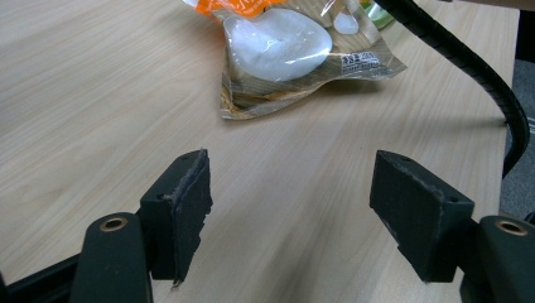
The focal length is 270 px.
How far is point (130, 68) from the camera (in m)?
0.254
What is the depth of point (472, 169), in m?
0.181
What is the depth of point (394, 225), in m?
0.089
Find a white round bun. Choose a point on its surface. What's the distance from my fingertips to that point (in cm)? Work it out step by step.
Where the fingertips would meet: at (290, 169), depth ≈ 11.4 cm
White round bun: at (278, 43), depth ≈ 21.6 cm
Ahead = object depth − fingertip depth = 21.6 − 11.4 = 10.2 cm
Right of the fingertips ≈ -0.1 cm
Down from the fingertips ≈ -9.3 cm
Distance = √(ahead² + right² + down²) = √(10.2² + (-0.1)² + (-9.3)²) = 13.8 cm
